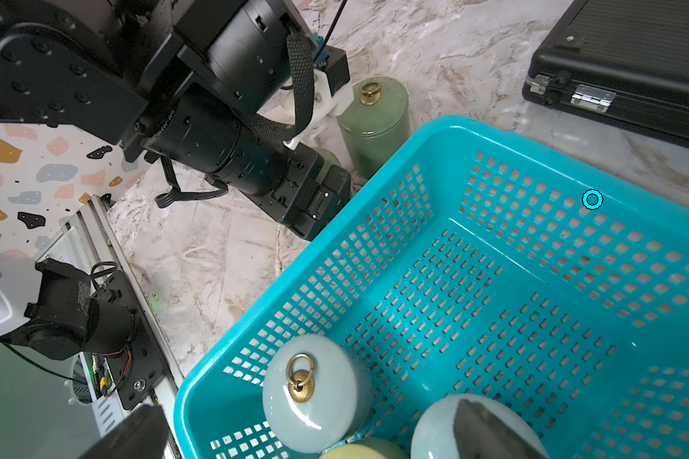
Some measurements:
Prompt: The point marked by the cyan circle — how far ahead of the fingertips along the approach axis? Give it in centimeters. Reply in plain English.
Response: The point marked by the cyan circle lies ahead of the gripper tips, along the gripper axis, by 14.7 cm.

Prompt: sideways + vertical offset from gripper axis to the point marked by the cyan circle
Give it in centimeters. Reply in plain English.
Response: The alignment correction needed for the point marked by the cyan circle in the tool frame is 19.7 cm to the right and 1.7 cm up.

